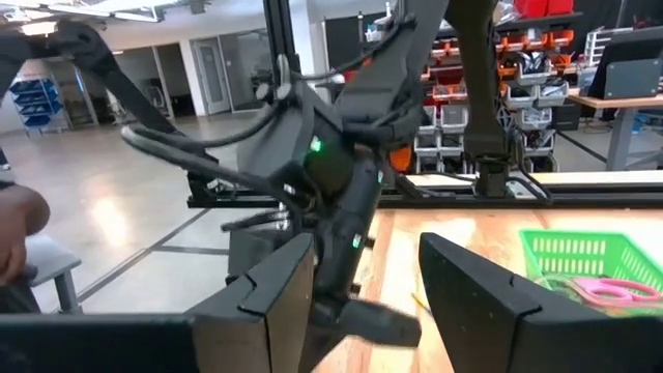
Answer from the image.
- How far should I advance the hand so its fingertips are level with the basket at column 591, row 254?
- Approximately 249 mm.
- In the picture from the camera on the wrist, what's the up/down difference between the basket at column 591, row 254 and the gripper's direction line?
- I'd say 159 mm down.
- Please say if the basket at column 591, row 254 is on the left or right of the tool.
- right
